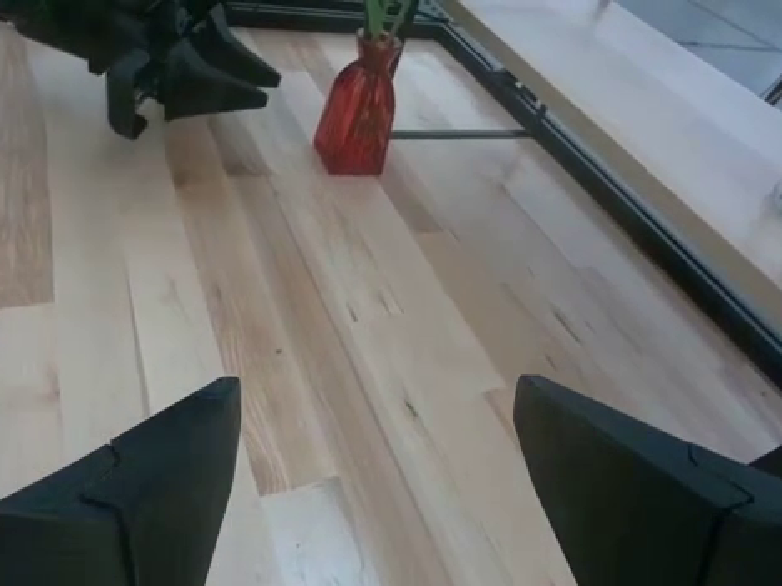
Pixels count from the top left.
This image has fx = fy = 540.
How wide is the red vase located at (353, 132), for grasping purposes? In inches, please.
~2.2 inches
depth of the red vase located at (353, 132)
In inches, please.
~17.8 inches
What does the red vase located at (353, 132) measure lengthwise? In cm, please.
~10.8 centimeters
